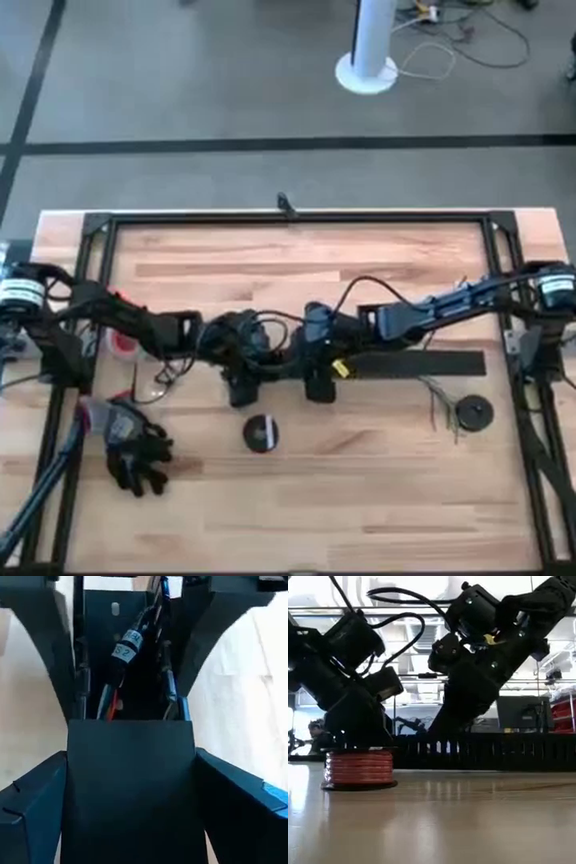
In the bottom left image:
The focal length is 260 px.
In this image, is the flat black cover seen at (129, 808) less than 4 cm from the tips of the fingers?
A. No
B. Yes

B. Yes

